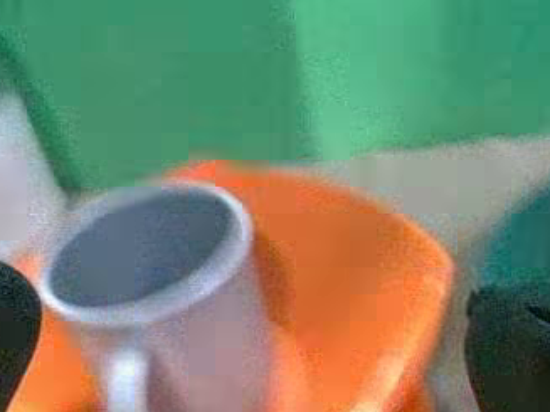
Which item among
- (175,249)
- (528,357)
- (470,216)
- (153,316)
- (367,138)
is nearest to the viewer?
(528,357)

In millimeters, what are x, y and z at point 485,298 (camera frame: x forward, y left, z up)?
(99, -29, -13)

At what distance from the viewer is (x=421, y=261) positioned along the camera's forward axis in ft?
0.83

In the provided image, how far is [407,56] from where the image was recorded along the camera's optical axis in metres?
0.40

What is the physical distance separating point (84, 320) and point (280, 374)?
0.09 metres

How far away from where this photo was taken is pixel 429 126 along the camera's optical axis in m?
0.43

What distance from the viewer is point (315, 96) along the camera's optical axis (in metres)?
0.42

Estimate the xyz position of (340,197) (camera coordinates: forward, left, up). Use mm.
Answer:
(302, -28, 3)

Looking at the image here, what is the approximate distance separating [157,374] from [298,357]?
0.245 ft

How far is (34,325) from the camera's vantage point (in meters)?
0.09

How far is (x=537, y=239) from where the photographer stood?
30.5 cm

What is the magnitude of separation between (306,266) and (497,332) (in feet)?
0.68

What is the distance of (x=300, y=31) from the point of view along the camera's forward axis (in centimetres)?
40.0

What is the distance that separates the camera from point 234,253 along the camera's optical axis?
0.794 ft

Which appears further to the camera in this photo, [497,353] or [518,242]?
[518,242]

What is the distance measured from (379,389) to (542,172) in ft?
0.73

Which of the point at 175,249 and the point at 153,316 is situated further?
the point at 175,249

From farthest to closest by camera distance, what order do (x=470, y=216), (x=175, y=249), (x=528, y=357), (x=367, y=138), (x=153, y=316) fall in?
1. (x=367, y=138)
2. (x=470, y=216)
3. (x=175, y=249)
4. (x=153, y=316)
5. (x=528, y=357)

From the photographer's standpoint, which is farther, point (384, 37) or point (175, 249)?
point (384, 37)

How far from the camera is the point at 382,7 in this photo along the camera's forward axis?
38.9cm

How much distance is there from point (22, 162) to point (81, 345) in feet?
0.68

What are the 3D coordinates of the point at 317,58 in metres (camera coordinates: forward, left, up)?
(0.408, -0.023, 0.086)

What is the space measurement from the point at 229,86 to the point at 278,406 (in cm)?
21.9
